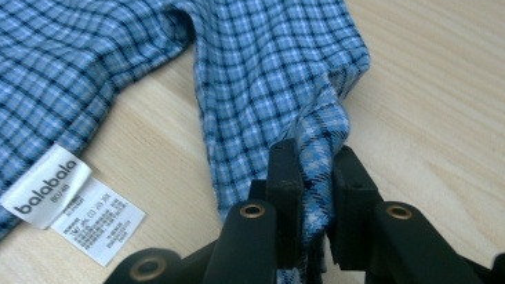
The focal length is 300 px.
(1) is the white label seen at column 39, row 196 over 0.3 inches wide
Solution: Yes
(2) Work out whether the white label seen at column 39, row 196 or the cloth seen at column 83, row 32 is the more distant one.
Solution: The cloth is farther.
